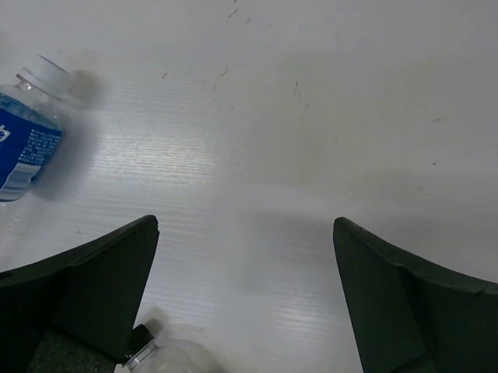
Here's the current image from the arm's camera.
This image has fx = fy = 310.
[request] Is the bottle at 29,104 leftward or rightward of the gripper?
[reply] Left.
[request] Estimate how much forward motion is left before the fingertips come level with the bottle at 29,104.
[reply] 11 centimeters.
